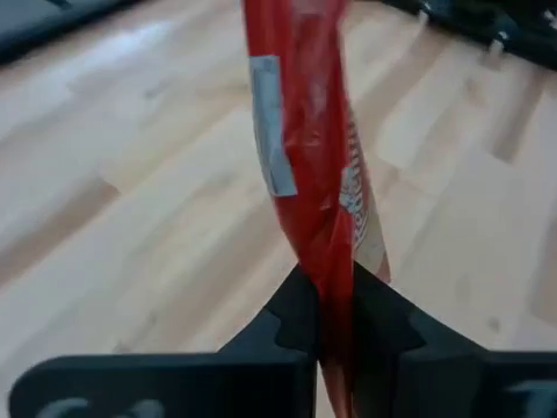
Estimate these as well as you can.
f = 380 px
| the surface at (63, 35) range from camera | 49.1 centimetres. |
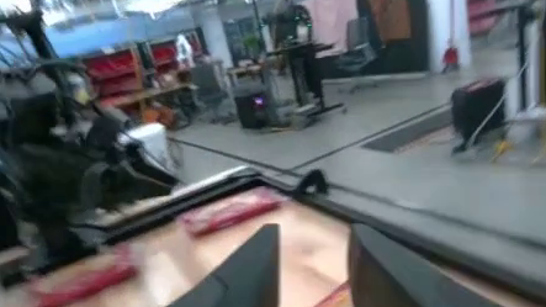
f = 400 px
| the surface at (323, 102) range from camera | 540.5 centimetres. |
